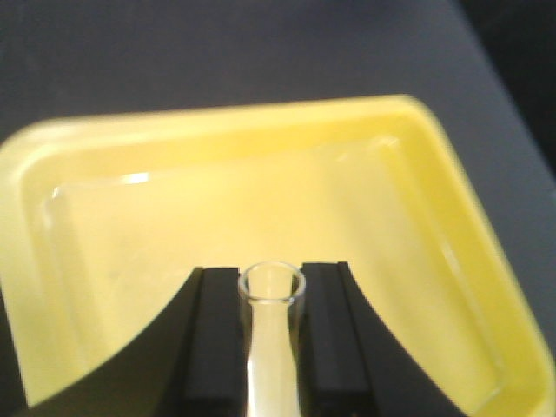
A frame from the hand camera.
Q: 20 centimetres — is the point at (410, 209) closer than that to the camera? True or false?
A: False.
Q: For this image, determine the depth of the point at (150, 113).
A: About 28.2 centimetres.
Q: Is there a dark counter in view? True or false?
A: True.
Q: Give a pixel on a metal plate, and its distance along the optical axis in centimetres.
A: Can't see any metal plate.
